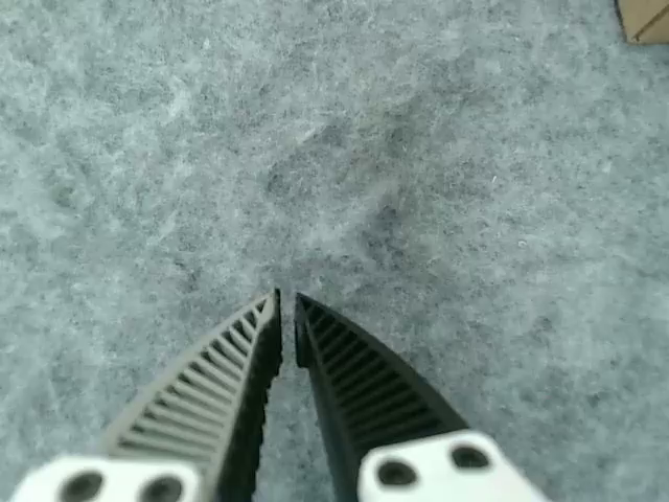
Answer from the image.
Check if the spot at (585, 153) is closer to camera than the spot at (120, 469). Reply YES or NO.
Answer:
NO.
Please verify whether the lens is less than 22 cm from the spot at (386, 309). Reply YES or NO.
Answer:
YES.
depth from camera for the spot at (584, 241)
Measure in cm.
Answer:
Roughly 16.1 cm.
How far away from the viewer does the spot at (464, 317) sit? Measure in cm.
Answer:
Roughly 15.3 cm.
